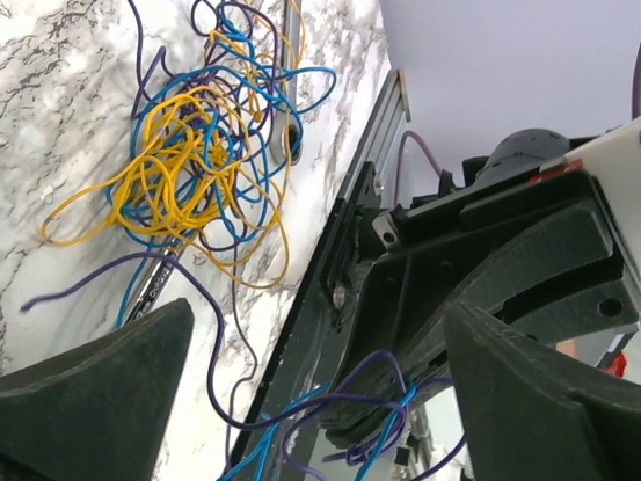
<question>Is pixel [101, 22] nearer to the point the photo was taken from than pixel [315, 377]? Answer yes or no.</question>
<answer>Yes</answer>
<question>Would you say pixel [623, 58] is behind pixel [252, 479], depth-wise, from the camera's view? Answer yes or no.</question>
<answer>Yes</answer>
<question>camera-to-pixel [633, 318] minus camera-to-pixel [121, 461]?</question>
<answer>~5.9cm</answer>
